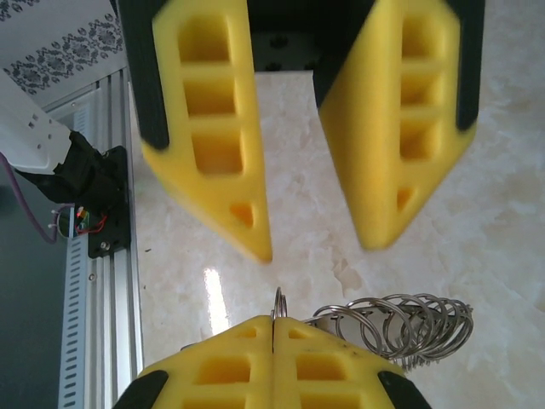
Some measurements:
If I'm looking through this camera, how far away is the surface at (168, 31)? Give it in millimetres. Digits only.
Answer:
67
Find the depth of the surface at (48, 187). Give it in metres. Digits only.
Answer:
0.431
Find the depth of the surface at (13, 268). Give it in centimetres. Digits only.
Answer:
55.4
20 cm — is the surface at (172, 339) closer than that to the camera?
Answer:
no
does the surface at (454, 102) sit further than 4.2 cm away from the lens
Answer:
yes
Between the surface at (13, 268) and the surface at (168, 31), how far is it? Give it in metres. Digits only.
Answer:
0.652
